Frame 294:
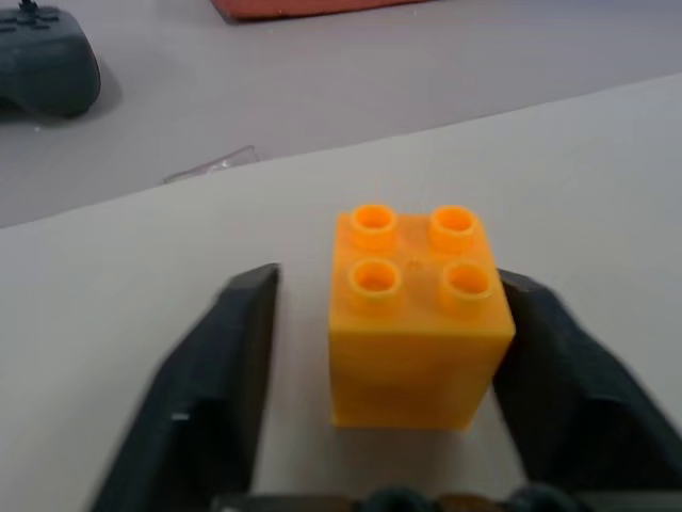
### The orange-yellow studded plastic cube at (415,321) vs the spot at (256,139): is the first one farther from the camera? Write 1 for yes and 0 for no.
0

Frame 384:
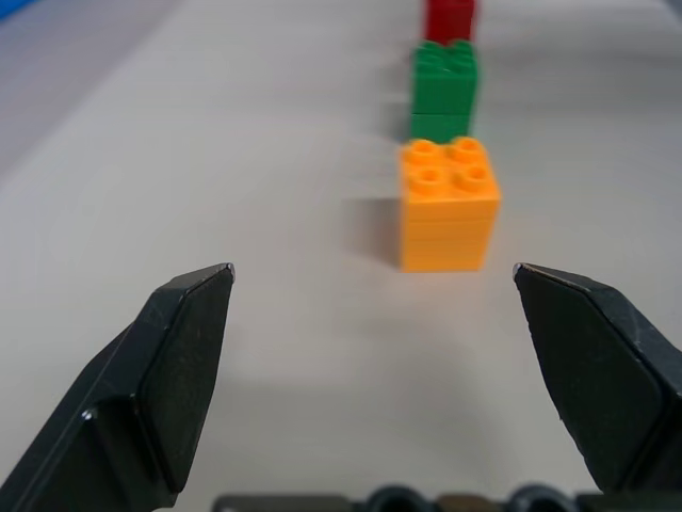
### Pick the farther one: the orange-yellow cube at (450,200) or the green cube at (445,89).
The green cube

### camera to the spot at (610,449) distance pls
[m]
0.069 m

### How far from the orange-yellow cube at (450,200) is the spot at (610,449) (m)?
0.084 m

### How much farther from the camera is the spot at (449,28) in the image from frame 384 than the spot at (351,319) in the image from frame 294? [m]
0.168 m

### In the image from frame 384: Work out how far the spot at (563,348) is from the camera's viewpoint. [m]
0.083 m

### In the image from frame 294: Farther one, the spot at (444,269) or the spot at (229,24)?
The spot at (229,24)

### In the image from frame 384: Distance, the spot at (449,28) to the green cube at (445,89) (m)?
0.082 m

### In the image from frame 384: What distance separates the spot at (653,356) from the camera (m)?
0.063 m

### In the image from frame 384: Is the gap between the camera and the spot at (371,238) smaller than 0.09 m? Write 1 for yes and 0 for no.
0

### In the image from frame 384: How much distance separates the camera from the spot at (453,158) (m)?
0.147 m

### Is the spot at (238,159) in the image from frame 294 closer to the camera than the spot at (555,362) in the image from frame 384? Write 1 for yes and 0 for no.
0

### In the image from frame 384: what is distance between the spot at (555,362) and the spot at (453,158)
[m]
0.084 m

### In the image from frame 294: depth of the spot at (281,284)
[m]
0.117 m

